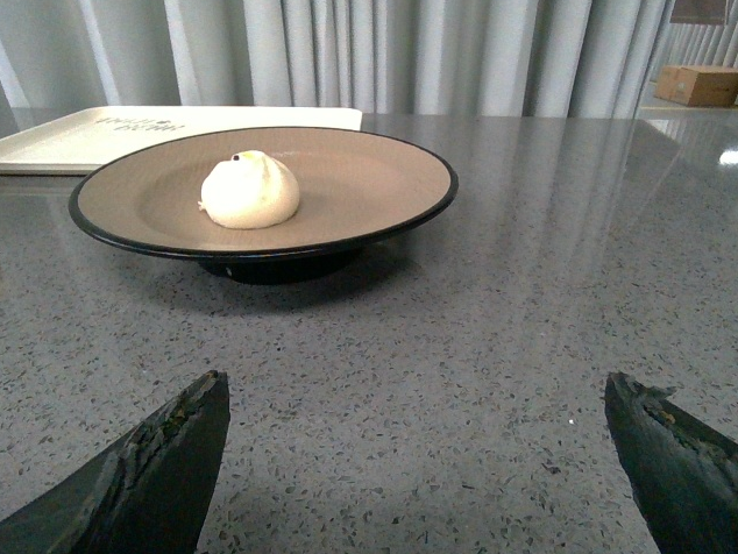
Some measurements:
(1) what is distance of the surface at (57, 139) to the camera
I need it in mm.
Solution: about 543 mm
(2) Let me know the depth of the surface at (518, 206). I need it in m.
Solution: about 0.369 m
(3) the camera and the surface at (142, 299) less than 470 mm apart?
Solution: yep
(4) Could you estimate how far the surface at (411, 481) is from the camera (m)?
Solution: about 0.153 m
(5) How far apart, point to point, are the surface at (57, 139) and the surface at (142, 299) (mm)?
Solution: about 422 mm
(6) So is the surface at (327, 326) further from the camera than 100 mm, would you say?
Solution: yep
